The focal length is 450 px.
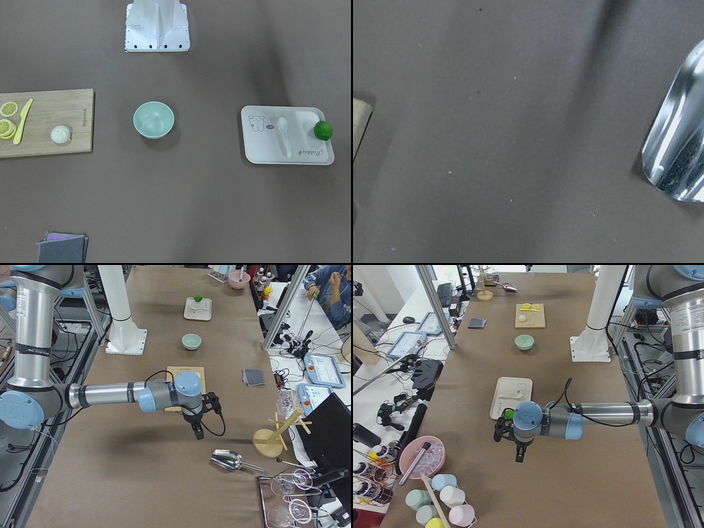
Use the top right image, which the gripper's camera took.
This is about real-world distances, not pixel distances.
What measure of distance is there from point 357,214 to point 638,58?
268 millimetres

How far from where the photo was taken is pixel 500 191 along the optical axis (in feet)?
1.225

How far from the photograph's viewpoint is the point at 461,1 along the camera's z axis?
1.323ft

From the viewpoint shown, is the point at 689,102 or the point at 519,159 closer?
the point at 689,102

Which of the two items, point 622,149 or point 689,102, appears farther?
point 622,149

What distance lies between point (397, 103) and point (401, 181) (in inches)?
2.58

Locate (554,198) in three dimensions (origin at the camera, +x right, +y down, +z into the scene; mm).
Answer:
(21, 55, 370)

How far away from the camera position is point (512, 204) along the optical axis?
0.371 meters

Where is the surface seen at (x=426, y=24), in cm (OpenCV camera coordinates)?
(-8.7, -9.2, 40.1)

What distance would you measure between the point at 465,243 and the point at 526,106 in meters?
0.123

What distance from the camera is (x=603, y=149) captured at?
37.5 cm

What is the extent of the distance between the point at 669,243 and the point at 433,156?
20.8 cm

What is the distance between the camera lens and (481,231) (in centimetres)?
36.9

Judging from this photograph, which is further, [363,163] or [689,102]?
[363,163]

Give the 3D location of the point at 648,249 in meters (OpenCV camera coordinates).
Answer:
(0.098, 0.097, 0.359)

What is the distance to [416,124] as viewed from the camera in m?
0.386

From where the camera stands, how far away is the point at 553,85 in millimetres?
386

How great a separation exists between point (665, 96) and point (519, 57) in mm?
130

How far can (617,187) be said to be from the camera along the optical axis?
1.210 feet

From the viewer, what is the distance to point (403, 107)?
0.389m

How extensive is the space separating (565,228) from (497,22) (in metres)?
0.186
